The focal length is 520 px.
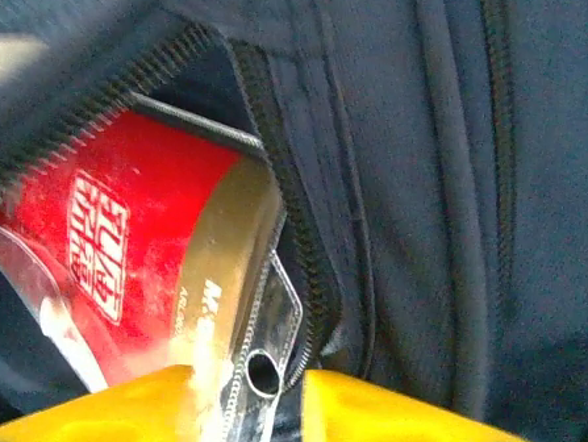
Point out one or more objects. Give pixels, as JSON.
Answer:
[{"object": "red packet", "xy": [112, 242]}, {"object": "student bag", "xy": [461, 138]}]

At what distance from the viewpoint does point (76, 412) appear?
0.235 feet

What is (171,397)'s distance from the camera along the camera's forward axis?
7.7 cm

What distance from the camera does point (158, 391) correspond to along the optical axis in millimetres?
79

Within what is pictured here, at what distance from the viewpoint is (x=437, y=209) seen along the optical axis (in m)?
0.096

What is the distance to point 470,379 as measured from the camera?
0.095 m

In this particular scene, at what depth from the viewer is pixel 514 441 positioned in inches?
2.75

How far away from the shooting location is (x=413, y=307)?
97 millimetres

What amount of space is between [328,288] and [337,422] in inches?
1.14

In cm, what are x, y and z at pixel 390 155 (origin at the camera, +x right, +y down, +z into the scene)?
(1.7, -1.2, 9.4)

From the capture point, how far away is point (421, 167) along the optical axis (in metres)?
0.095

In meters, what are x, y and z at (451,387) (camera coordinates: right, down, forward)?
(0.028, 0.030, 0.097)
